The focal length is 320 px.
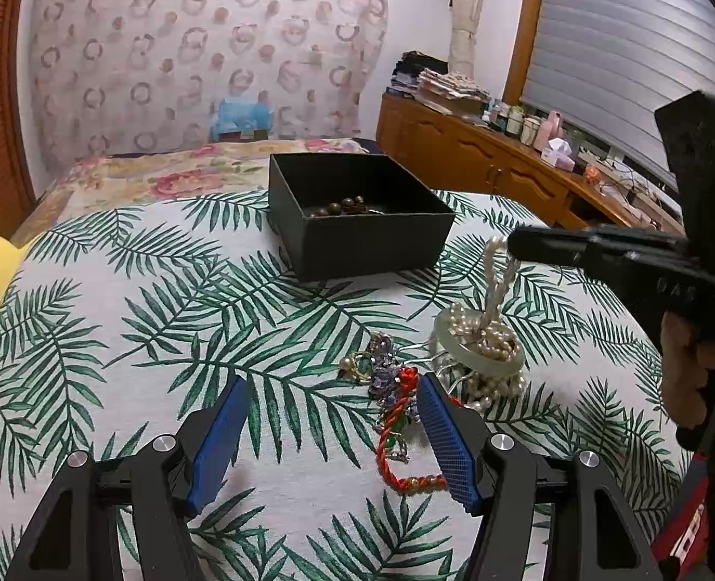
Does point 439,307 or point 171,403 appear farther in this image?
point 439,307

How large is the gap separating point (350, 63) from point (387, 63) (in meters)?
0.300

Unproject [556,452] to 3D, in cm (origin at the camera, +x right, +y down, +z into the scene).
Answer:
(13.6, 10.6, 16.4)

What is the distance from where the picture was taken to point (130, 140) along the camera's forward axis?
145.0 cm

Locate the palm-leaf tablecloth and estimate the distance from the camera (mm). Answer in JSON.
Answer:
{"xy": [126, 308], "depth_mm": 184}

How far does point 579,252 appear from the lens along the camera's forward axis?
0.129 m

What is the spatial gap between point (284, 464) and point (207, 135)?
2097 millimetres

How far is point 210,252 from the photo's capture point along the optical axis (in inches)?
9.66

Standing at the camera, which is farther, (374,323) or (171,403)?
(374,323)

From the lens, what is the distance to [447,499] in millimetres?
137

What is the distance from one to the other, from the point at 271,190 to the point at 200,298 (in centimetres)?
13.0

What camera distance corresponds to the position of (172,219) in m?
0.271

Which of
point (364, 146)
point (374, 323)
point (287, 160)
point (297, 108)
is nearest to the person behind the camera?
point (374, 323)

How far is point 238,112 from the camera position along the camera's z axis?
165.9 centimetres

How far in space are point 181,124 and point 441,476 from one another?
7.003ft

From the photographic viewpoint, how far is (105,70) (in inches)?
42.33

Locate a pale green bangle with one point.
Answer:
(480, 342)

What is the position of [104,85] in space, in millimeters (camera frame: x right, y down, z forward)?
(-1443, -1233, 1126)

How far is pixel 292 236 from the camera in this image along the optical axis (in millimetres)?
232
